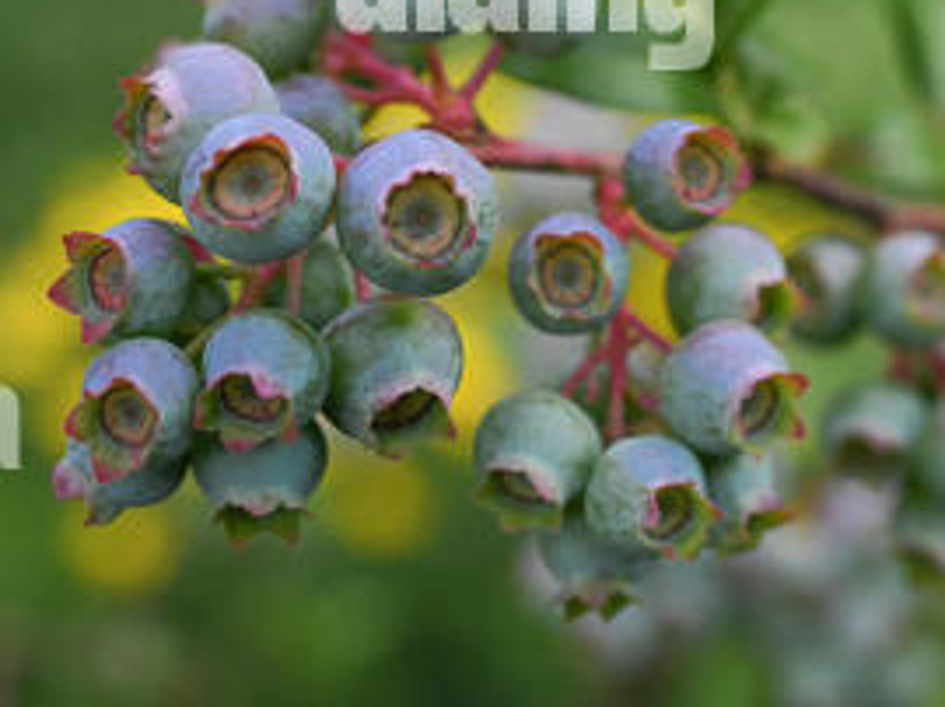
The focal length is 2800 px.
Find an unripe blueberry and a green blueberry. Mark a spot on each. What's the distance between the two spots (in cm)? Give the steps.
Unripe blueberry: pixel (418, 211), depth ≈ 19.3 cm
Green blueberry: pixel (393, 372), depth ≈ 19.6 cm
Offset across the image ≈ 1.2 cm
Depth offset = 19.6 − 19.3 = 0.3 cm
Distance = √(offset across the image² + depth offset²) = √(1.2² + 0.3²) = 1.2 cm
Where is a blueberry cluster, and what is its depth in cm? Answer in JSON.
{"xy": [376, 281], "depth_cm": 19.5}
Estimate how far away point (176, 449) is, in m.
0.20
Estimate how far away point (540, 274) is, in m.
0.20
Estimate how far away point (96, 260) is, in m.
0.20
